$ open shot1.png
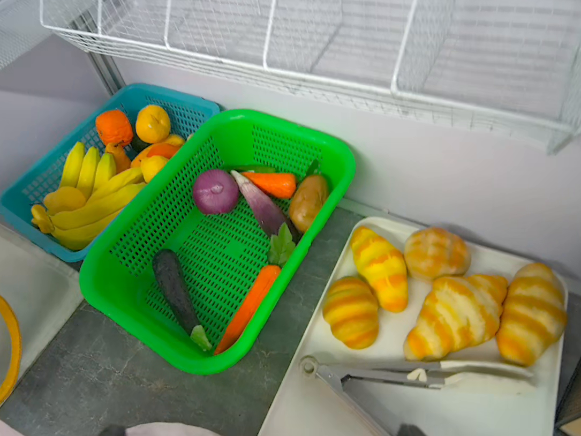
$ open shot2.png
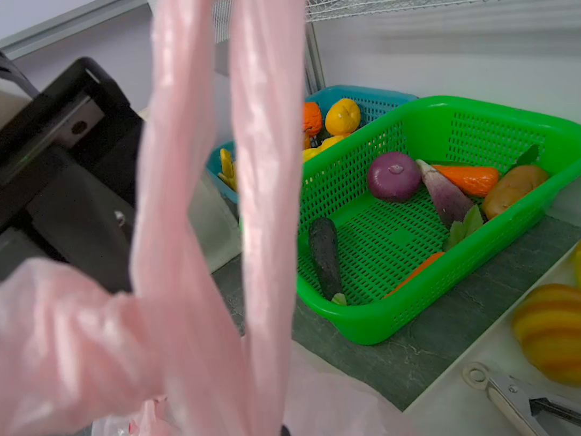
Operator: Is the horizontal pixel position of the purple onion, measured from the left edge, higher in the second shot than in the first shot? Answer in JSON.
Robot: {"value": "yes"}
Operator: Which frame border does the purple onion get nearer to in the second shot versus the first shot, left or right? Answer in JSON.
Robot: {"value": "right"}
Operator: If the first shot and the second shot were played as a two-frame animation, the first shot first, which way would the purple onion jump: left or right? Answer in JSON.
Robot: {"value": "right"}
